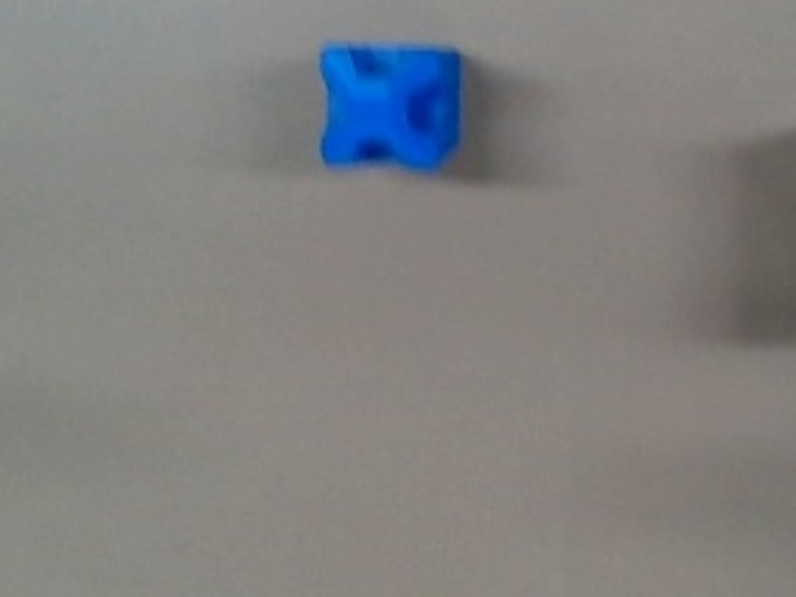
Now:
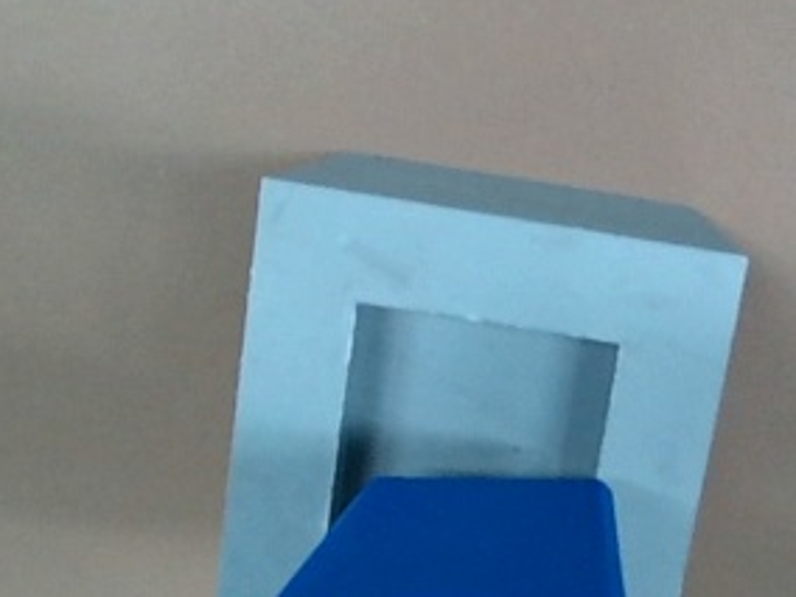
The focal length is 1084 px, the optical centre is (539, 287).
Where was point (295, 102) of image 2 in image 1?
[792, 103]
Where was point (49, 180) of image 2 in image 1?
[658, 174]
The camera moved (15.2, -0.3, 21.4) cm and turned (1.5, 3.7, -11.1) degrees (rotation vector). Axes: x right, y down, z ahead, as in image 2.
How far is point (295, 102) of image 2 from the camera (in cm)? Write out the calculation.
In image 1: (792, 103)
Lens distortion: small
Without the rotation = (792, 103) rotated by (-1.5, -3.7, 11.1) degrees = (746, 179)
Disparity in x = 746 − 295 = 451 px
Pixels from centre = 746 − 539 = 207 px
Depth = (focal length × move right − pixels from centre × move ahead) / disparity = (1084 × 15.2 − 207 × 21.4) / 451 = (16476.8 − 4429.8) / 451 = 12047 / 451 = 26.7 cm
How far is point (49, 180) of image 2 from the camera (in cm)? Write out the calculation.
In image 1: (658, 174)
Lens distortion: small
Without the rotation = (658, 174) rotated by (-1.5, -3.7, 11.1) degrees = (604, 221)
Disparity in x = 604 − 49 = 555 px
Pixels from centre = 604 − 539 = 65 px
Depth = (focal length × move right − pixels from centre × move ahead) / disparity = (1084 × 15.2 − 65 × 21.4) / 555 = (16476.8 − 1391) / 555 = 15085.8 / 555 = 27.2 cm
